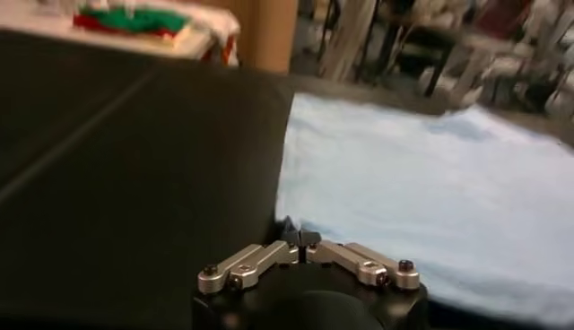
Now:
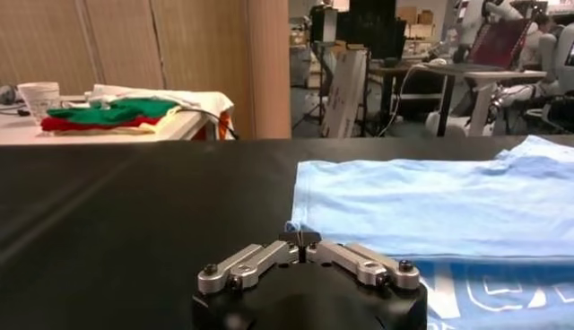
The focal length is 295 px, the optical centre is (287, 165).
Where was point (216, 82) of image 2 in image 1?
[226, 1]
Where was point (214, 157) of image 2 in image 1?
[227, 78]
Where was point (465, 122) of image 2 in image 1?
[452, 86]
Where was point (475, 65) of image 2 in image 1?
[477, 30]
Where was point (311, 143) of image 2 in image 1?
[306, 80]
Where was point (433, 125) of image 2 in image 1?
[424, 84]
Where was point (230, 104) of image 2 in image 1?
[238, 26]
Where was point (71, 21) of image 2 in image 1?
out of view
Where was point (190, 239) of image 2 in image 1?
[214, 133]
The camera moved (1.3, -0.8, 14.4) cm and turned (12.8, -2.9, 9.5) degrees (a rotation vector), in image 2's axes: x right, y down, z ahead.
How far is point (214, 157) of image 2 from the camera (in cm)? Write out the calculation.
Match in image 1: (227, 78)
Lens distortion: small
Corrected for the turn = (227, 78) rotated by (-12.8, 2.9, -9.5) degrees = (237, 156)
Disparity in x = 237 - 214 = 23 px
Pixels from centre = 237 - 287 = -50 px
Depth = (focal length * move right - pixels from centre * move ahead) / disparity = (295 * 1.3 - (-50) * 14.4) / 23 = (383.5 - (-720)) / 23 = 1103.5 / 23 = 48.0 cm
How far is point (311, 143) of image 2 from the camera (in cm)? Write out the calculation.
Match in image 1: (306, 80)
Lens distortion: small
Corrected for the turn = (306, 80) rotated by (-12.8, 2.9, -9.5) degrees = (312, 145)
Disparity in y = 145 - 143 = 2 px, too small to triangulate
Depth by eye ~ 53.3 cm
